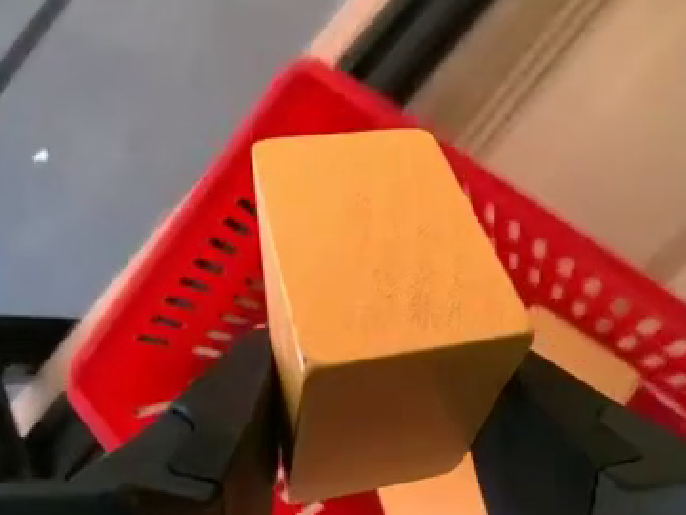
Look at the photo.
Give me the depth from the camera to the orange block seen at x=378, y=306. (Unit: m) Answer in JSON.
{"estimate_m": 0.073}
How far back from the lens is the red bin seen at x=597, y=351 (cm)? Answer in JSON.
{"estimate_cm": 14.2}
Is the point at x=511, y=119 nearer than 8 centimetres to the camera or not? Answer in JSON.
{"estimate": false}
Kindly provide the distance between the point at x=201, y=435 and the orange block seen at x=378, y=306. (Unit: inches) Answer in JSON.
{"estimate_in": 1.0}
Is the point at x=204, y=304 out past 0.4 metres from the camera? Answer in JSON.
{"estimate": false}
